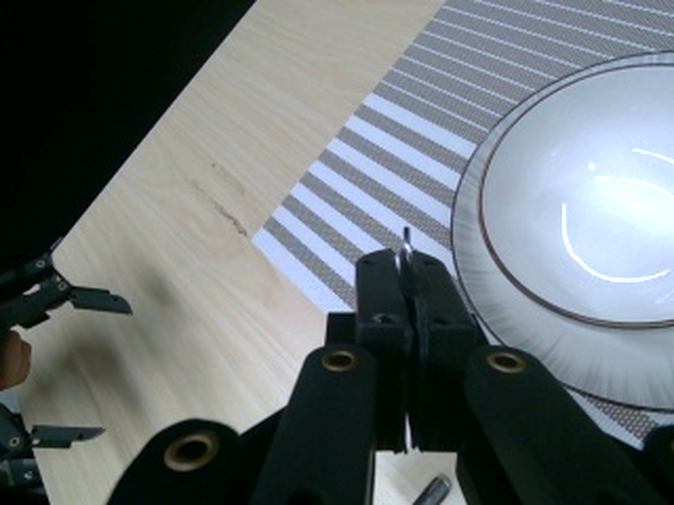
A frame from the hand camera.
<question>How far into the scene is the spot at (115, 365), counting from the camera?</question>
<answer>0.388 m</answer>
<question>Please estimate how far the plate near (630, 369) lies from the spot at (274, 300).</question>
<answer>0.222 m</answer>
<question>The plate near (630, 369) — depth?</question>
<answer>0.206 m</answer>
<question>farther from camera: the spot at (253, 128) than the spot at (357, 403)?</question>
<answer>yes</answer>
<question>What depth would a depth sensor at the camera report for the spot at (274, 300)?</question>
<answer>0.334 m</answer>
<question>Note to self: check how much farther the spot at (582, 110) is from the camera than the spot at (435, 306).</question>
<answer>0.124 m</answer>
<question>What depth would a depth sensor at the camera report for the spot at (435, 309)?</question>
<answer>0.080 m</answer>
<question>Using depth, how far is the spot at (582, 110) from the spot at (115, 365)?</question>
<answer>0.385 m</answer>
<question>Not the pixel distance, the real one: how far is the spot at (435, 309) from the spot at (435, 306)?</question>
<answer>0.002 m</answer>
